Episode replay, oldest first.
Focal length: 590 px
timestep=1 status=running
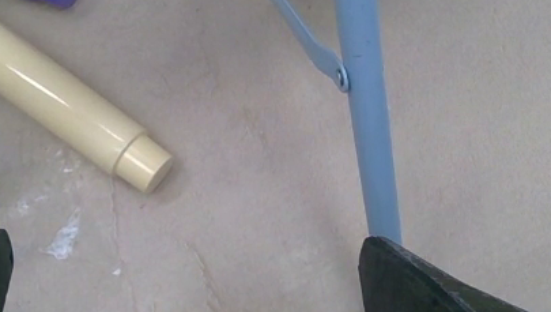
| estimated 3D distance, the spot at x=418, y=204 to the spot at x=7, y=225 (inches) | 8.9 |
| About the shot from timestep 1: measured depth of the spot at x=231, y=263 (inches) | 12.3 |
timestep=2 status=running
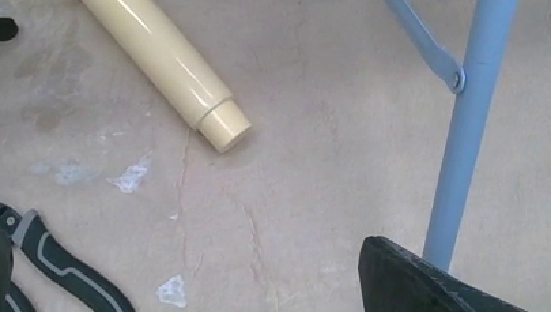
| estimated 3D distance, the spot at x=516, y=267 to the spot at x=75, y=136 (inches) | 10.5 |
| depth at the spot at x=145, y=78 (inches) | 14.0 |
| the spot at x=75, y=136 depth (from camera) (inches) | 13.4 |
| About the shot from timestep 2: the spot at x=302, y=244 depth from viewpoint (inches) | 13.4 |
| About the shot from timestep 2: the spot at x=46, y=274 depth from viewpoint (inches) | 12.2 |
